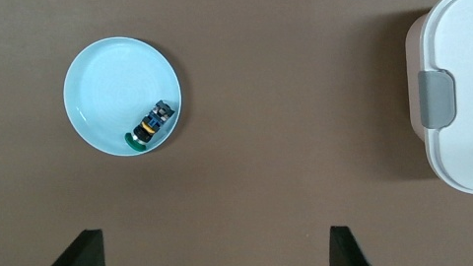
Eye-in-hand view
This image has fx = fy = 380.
Measured across, the blue plate located at (116, 80) comes to 18.4 centimetres.
The camera depth at the blue plate located at (116, 80) is 59.7 centimetres.
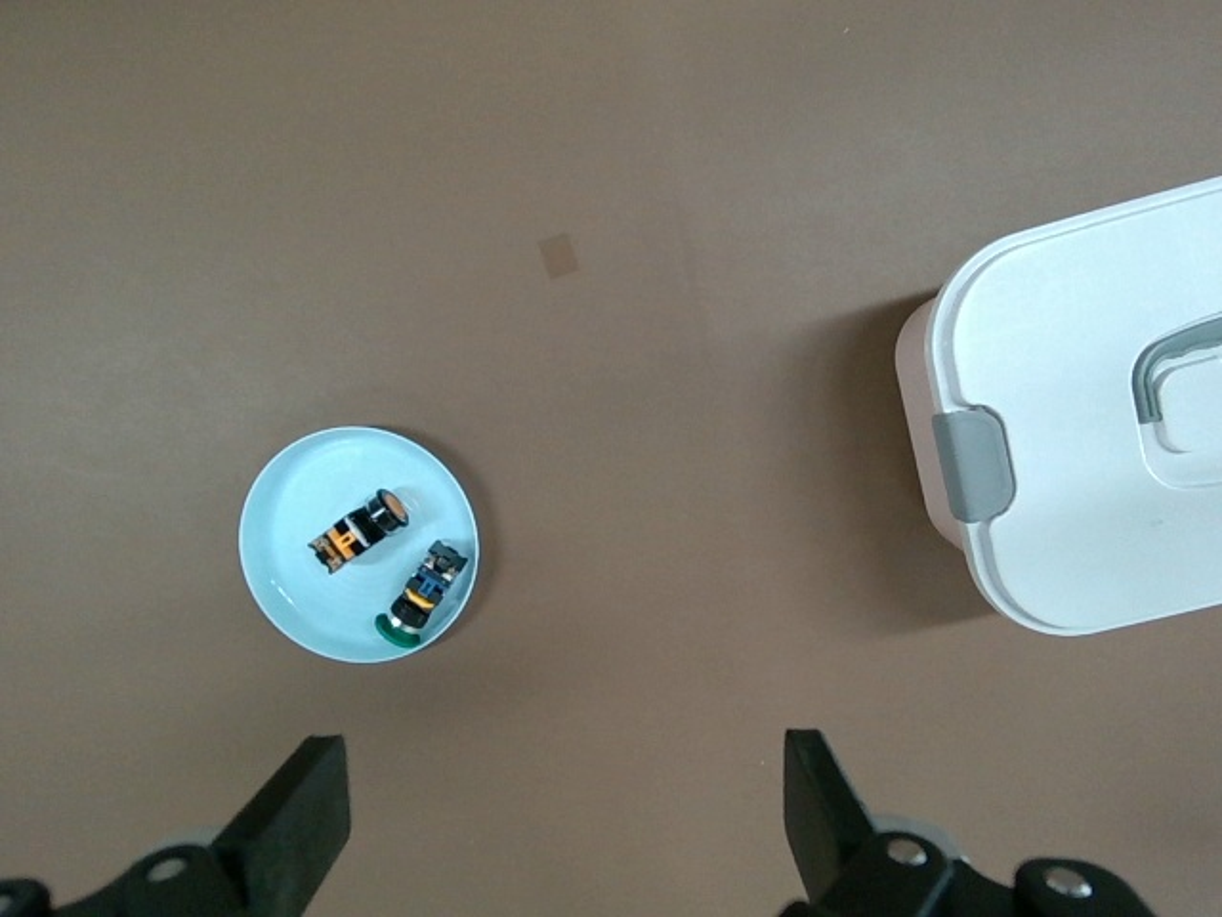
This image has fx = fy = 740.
The camera depth at the blue plate located at (333, 469) is 57.5 centimetres.
